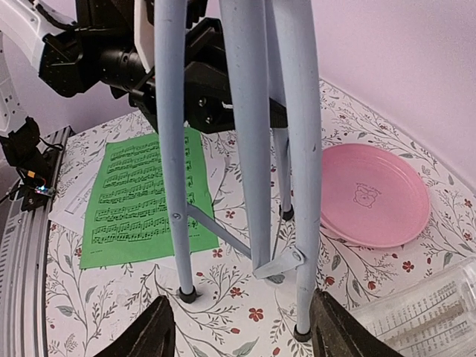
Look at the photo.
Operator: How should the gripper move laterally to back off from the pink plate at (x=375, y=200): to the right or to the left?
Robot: left
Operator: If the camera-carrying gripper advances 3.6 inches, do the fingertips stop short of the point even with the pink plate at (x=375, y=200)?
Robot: Yes.
